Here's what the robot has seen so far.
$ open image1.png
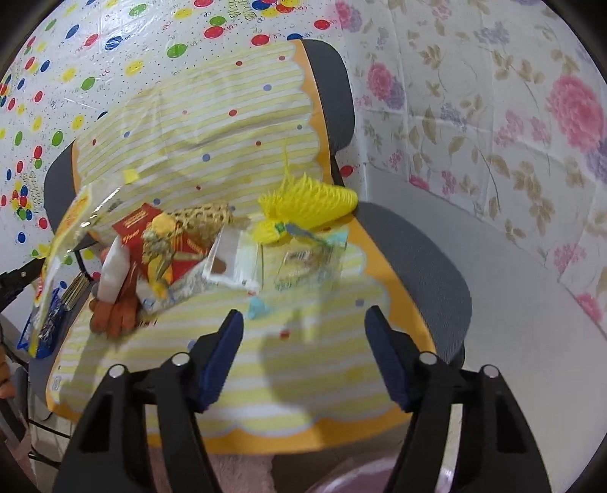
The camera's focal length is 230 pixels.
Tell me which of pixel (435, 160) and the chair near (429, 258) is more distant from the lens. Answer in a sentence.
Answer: The more distant is pixel (435, 160).
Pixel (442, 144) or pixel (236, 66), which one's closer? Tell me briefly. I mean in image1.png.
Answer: Closer: pixel (236, 66)
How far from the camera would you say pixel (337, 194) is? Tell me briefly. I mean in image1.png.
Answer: Somewhere near 13.1 inches.
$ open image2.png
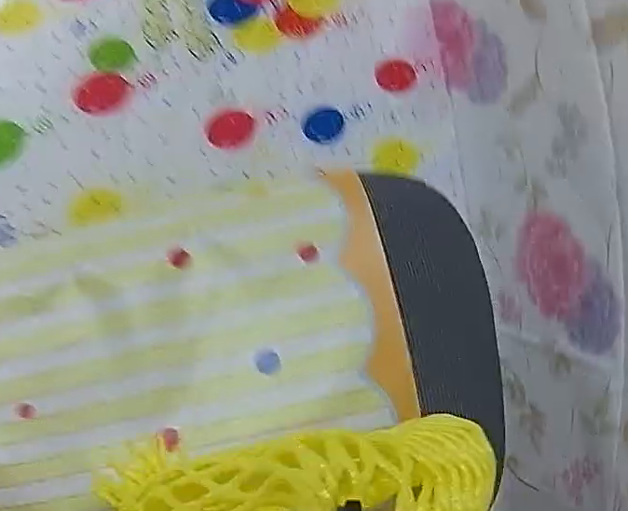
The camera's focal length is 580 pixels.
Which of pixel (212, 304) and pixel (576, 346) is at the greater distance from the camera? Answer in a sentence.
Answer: Pixel (576, 346) is further.
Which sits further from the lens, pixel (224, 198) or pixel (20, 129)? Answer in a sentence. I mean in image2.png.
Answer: Pixel (20, 129) is further away.
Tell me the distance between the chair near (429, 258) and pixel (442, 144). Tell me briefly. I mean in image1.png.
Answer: Just about 12.6 inches.
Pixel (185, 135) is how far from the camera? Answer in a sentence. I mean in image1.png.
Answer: Pixel (185, 135) sits about 13.7 inches away.
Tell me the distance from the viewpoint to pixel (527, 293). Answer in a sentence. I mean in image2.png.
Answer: The camera is 22.8 inches from pixel (527, 293).
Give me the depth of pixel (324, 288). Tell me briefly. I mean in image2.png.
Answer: Roughly 14.2 inches.
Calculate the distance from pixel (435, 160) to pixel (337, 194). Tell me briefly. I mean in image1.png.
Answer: Around 11.6 inches, point to point.
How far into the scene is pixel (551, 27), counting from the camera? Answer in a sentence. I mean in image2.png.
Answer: It's roughly 18.5 inches from the lens.
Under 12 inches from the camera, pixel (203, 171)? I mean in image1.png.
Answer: Nope
